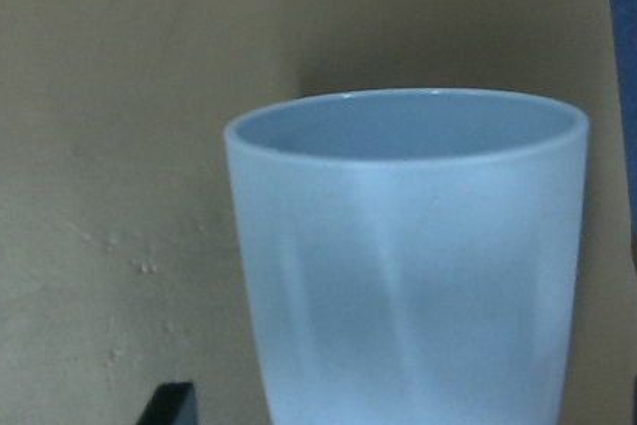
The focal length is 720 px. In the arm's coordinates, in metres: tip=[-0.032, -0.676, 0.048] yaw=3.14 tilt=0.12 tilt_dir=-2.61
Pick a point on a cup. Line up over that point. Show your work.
Cup: pixel (407, 215)
Spot straight below the gripper: (410, 393)
Offset right in the image ≈ -0.005 m
Offset up in the image ≈ 0.044 m
Image right, in the arm's axes = (cos(yaw), sin(yaw)) = (cos(3.14), sin(3.14)) = (-1.000, 0.002)
Image up, in the arm's axes = (-sin(yaw), cos(yaw)) = (-0.002, -1.000)
Move = offset right × image right + offset up × image up = -0.005 × (-1.000, 0.002) + 0.044 × (-0.002, -1.000) = (0.005, -0.044) m
New position = tip + move = (-0.032, -0.676) + (0.005, -0.044) = (-0.027, -0.720) m
Distance to move = √(0.005² + (-0.044)²) = 0.044 m
Lined up to begin with (within 0.02 m)? 0.044 ≥ 0.02, so no
